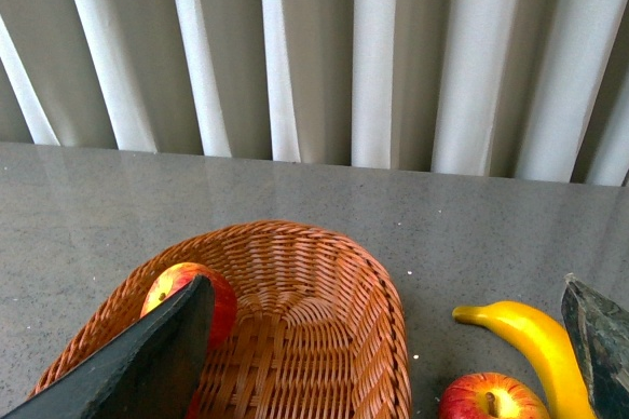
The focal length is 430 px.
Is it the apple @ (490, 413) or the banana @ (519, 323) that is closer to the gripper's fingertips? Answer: apple
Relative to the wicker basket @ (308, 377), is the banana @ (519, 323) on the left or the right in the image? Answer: right
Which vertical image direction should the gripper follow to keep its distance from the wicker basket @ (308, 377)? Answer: up
